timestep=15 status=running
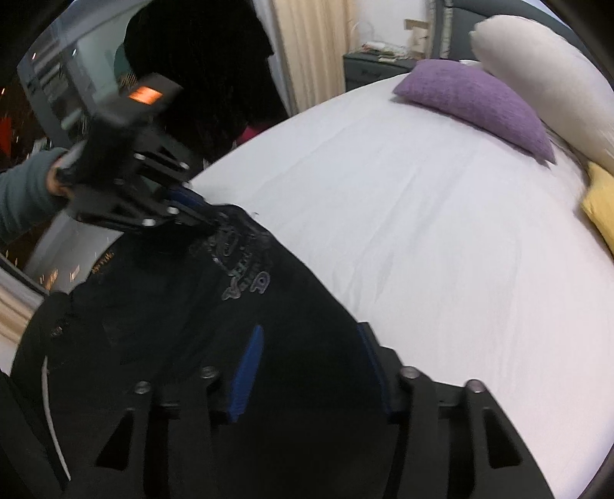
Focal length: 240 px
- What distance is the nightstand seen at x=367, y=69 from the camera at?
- 109.6 cm
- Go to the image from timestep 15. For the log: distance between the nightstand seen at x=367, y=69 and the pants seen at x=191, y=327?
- 165.7 cm
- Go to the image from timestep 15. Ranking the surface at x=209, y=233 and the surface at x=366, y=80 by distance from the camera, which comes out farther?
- the surface at x=366, y=80
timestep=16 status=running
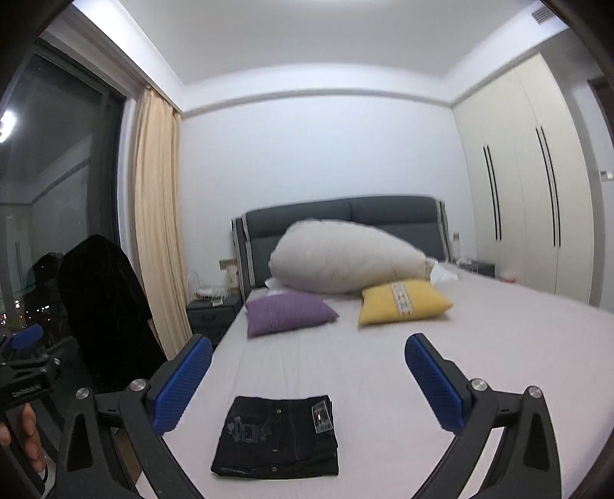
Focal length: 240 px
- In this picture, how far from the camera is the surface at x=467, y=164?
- 229.5 cm
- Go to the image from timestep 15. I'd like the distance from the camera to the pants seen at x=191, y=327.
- 17.7 cm
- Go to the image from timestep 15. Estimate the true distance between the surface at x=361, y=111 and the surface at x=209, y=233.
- 38.7 cm
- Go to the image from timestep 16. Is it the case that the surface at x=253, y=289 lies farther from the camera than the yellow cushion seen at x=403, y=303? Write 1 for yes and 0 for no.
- 1
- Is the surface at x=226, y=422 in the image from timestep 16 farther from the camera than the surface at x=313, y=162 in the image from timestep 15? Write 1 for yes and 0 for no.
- 1
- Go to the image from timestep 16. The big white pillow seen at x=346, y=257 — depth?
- 146.1 cm
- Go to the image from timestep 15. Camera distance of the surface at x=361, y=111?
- 40.1 cm
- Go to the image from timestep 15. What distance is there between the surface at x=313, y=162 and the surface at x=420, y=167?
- 15.5 cm
